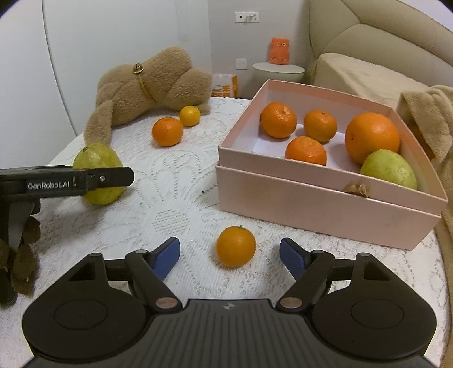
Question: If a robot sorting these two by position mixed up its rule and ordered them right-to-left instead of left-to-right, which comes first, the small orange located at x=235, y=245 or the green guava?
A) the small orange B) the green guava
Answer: B) the green guava

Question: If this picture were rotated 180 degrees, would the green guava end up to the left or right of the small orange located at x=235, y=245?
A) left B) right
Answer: A) left

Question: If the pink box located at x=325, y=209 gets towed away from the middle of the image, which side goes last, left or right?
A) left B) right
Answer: A) left

